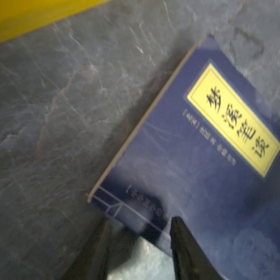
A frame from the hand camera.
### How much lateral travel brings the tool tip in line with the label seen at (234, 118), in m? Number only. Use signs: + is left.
-0.074

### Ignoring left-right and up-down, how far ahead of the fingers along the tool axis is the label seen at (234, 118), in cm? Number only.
5.0

